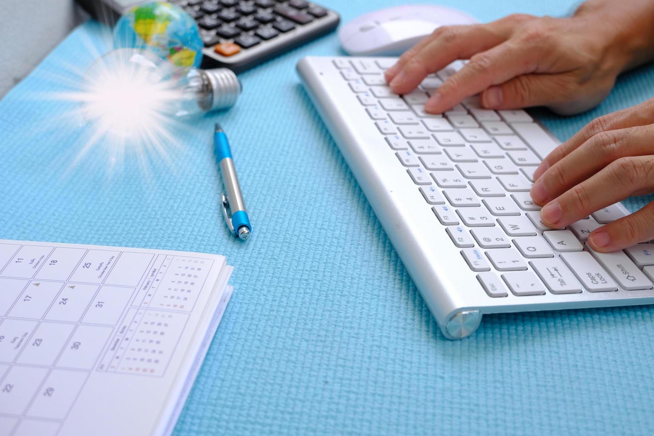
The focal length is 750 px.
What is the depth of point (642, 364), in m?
0.390
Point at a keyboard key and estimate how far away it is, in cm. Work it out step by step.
Location: (556, 276)
Edge pixels: (531, 260), (580, 292)
Span in pixels = √((580 − 531)² + (292 − 260)²) = 59 px
Actual span ≈ 3.1 cm
Depth = focal length × actual span / span in pixels = 750 × 3.1 / 59 = 39.4 cm
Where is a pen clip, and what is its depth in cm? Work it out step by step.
Location: (225, 215)
Edge pixels: (222, 194), (236, 236)
Span in pixels = √((236 − 222)² + (236 − 194)²) = 44 px
Actual span ≈ 2.8 cm
Depth = focal length × actual span / span in pixels = 750 × 2.8 / 44 = 47.7 cm
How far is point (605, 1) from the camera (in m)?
0.597
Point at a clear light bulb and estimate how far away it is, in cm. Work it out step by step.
Location: (150, 91)
Edge pixels: (80, 93), (240, 89)
Span in pixels = √((240 − 80)² + (93 − 89)²) = 160 px
Actual span ≈ 11.5 cm
Depth = focal length × actual span / span in pixels = 750 × 11.5 / 160 = 53.9 cm
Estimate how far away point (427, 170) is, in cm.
46.5
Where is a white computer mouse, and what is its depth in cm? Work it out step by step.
Location: (396, 28)
Edge pixels: (341, 41), (469, 15)
Span in pixels = √((469 − 341)² + (41 − 15)²) = 131 px
Actual span ≈ 10.8 cm
Depth = focal length × actual span / span in pixels = 750 × 10.8 / 131 = 61.8 cm
